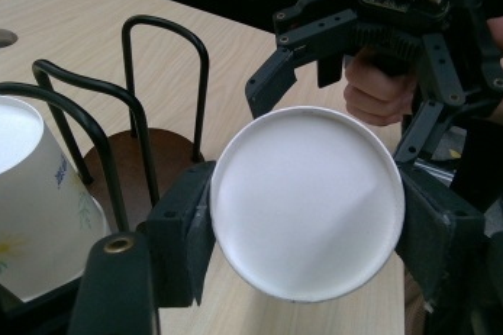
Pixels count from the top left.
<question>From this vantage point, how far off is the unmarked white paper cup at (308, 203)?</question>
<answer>8.5 centimetres.</answer>
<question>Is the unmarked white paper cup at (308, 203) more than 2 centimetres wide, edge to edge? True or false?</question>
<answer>True.</answer>
